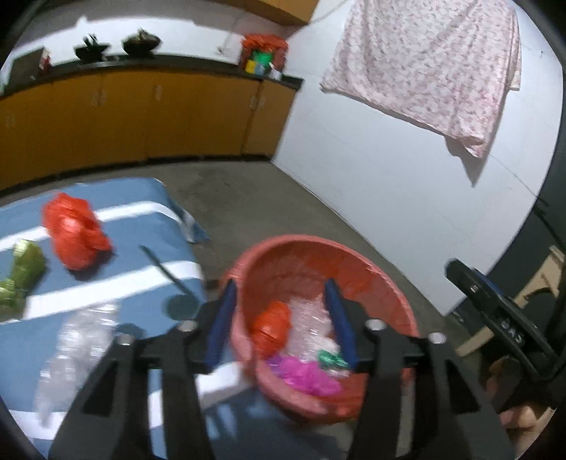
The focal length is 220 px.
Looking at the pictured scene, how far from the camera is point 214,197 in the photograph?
1.265 metres

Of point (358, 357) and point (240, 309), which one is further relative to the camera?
point (240, 309)

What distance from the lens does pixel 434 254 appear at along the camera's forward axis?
1050mm

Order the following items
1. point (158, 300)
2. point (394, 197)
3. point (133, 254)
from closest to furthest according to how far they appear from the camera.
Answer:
point (158, 300) → point (133, 254) → point (394, 197)

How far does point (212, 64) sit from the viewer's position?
145.4cm

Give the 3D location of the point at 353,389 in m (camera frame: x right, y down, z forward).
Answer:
(0.109, 0.243, 0.257)

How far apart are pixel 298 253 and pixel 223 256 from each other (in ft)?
2.125

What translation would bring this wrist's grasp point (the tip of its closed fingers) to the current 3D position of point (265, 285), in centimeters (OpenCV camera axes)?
(-2.7, 5.3, 21.7)

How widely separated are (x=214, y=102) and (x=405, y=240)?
1575mm

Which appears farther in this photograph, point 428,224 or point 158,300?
point 428,224

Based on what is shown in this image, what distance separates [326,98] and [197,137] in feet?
3.318

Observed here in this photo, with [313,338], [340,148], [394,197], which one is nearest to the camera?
[313,338]

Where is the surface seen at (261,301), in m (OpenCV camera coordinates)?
(-0.035, 0.118, 0.356)

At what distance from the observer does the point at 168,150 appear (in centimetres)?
133.5

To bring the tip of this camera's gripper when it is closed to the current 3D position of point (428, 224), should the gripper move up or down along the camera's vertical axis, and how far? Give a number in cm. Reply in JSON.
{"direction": "up", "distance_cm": 7.6}

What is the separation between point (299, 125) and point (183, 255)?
68.08 inches

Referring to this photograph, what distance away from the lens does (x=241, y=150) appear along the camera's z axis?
5.653ft

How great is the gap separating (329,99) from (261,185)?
2.781 feet

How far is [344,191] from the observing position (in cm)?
148.1

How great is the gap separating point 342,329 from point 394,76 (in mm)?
1502

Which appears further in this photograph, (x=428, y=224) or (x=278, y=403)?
(x=428, y=224)

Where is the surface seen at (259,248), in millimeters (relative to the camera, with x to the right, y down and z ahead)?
(-31, 22, 294)

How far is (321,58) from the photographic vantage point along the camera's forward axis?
52.40 inches

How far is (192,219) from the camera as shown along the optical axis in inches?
21.34

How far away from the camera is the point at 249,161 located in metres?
1.875

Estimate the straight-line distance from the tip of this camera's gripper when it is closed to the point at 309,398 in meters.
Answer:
0.115

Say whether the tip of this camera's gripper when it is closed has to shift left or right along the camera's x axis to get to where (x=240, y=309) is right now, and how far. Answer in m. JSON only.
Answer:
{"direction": "left", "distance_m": 0.043}
